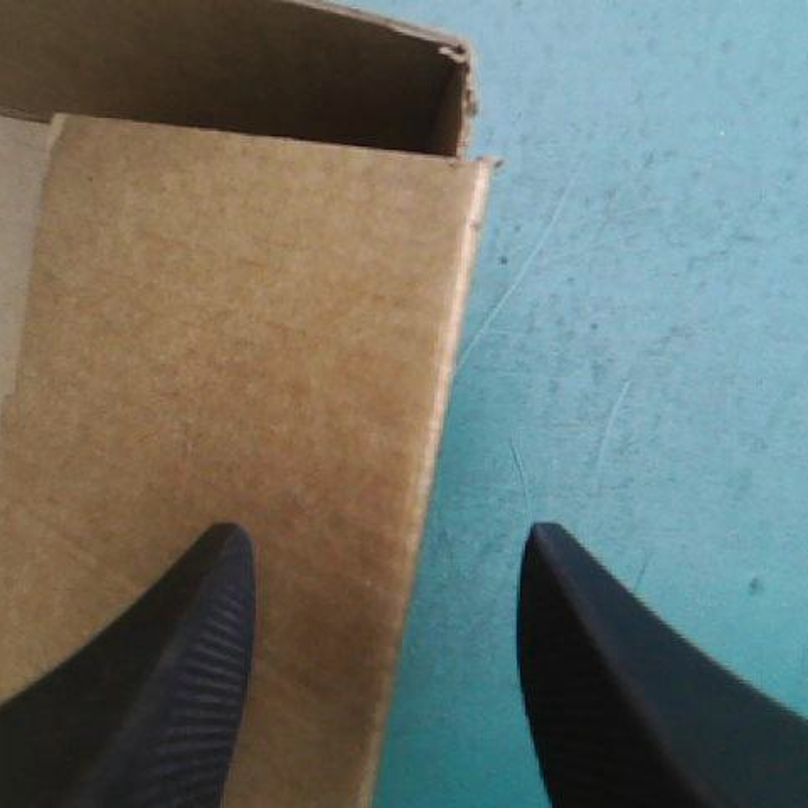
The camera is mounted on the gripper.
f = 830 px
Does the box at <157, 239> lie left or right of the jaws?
That's left.

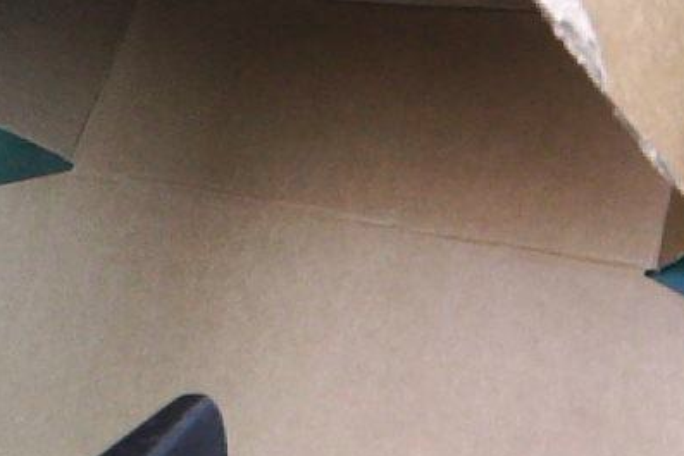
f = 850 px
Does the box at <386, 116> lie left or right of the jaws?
That's left.

